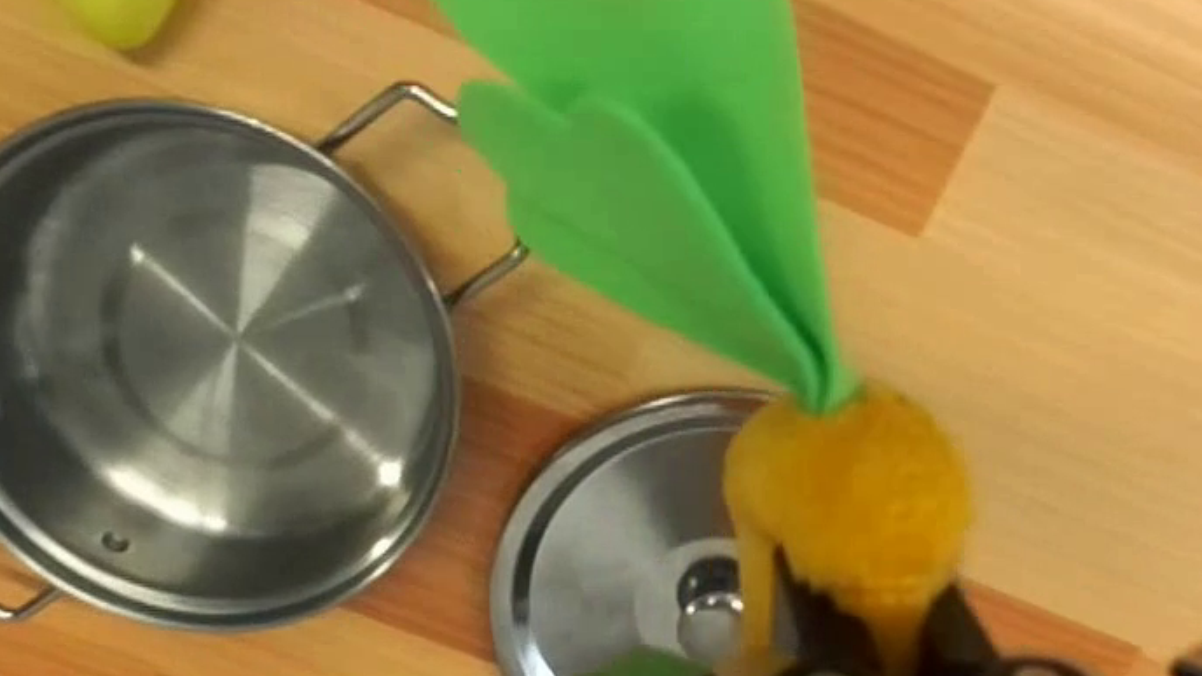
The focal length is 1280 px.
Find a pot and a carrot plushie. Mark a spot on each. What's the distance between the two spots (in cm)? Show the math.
Pot: pixel (238, 334), depth ≈ 26.0 cm
Carrot plushie: pixel (858, 493), depth ≈ 15.3 cm
Offset across the image ≈ 11.3 cm
Depth offset = 26.0 - 15.3 = 10.7 cm
Distance = √(offset across the image² + depth offset²) = √(11.3² + 10.7²) = 15.6 cm
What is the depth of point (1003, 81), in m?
0.238
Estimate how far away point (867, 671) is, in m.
0.130
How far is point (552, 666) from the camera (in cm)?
28.3
